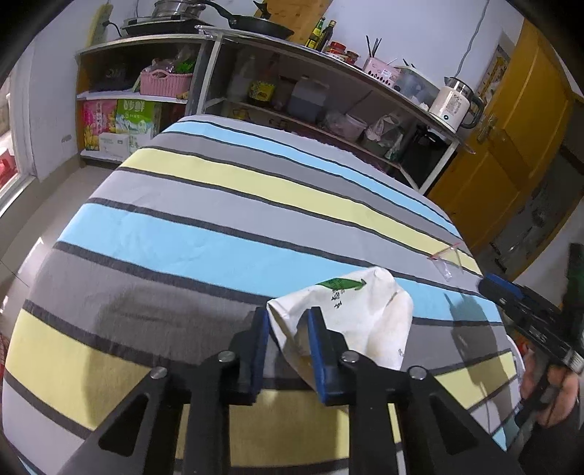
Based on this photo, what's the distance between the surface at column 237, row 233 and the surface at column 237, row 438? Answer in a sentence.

The surface at column 237, row 438 lies at a distance from the surface at column 237, row 233 of about 0.137 m.

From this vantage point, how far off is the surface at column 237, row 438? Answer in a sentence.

The depth of the surface at column 237, row 438 is 0.080 m.

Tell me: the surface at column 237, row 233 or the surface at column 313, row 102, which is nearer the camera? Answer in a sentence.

Out of the surface at column 237, row 233 and the surface at column 313, row 102, closest to the camera is the surface at column 237, row 233.

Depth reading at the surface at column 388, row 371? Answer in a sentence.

Looking through the camera, the surface at column 388, row 371 is about 0.068 m away.

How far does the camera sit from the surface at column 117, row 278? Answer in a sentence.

Seen from the camera, the surface at column 117, row 278 lies at a depth of 0.106 m.

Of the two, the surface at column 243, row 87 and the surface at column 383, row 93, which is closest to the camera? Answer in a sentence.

Checking the surface at column 243, row 87 against the surface at column 383, row 93, the one with less depth is the surface at column 383, row 93.

